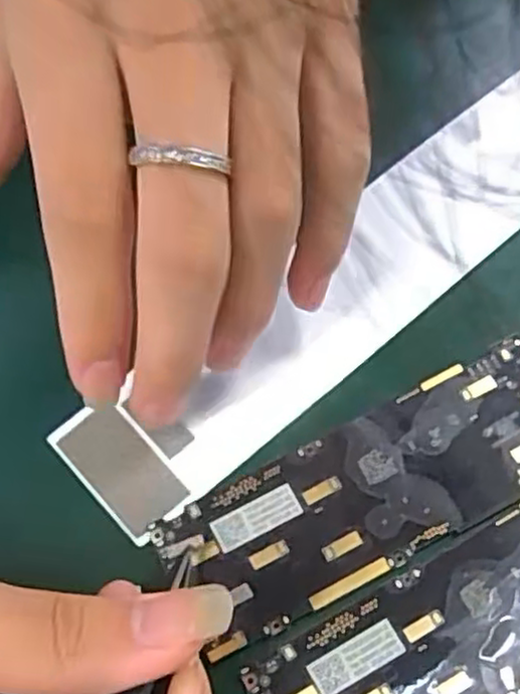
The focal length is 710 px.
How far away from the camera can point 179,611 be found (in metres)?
0.143

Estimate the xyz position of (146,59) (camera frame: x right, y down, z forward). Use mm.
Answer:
(-22, -57, 170)

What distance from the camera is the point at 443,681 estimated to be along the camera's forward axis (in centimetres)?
16.9

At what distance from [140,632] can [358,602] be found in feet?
0.217

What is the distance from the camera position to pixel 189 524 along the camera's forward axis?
0.200 metres

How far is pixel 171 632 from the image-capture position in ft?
0.462

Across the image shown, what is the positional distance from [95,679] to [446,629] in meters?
0.092

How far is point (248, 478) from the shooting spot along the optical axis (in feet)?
0.672

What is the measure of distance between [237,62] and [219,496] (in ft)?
0.351

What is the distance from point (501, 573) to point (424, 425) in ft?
0.159

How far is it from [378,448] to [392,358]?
1.19 inches

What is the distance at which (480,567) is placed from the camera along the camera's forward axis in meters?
0.182

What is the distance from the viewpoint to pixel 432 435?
0.665 feet

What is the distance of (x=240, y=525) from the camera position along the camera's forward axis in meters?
0.198

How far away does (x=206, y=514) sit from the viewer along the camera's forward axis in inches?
7.90

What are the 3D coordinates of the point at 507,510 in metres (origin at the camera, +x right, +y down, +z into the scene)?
(0.070, 0.046, 0.189)

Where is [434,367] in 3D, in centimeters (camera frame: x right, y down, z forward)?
(5.3, 0.7, 21.6)

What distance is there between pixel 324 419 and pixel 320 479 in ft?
0.063
